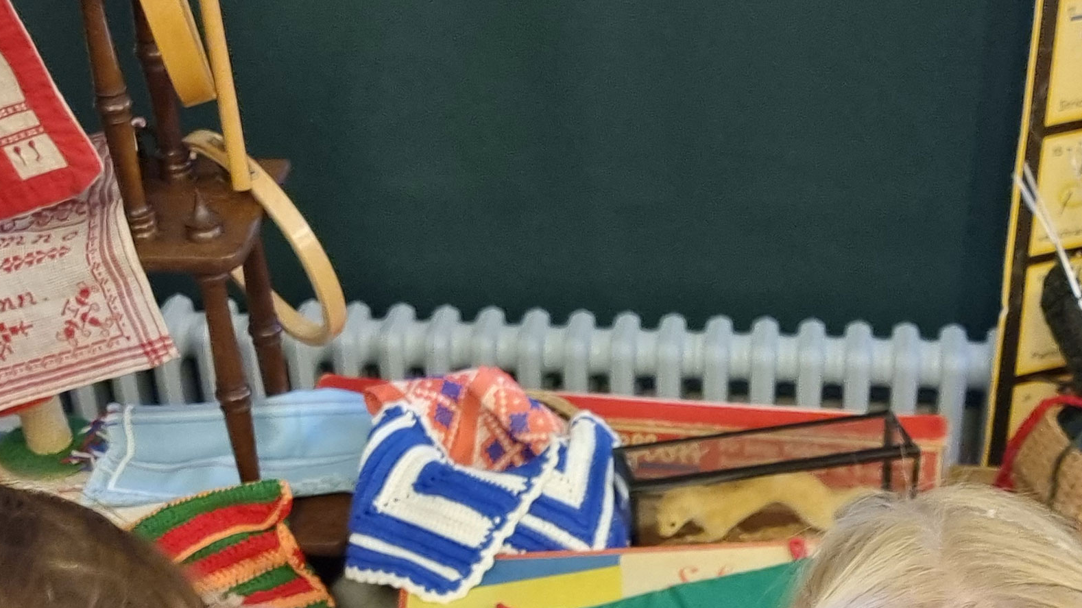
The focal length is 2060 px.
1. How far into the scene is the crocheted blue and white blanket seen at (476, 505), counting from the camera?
about 4.6 feet
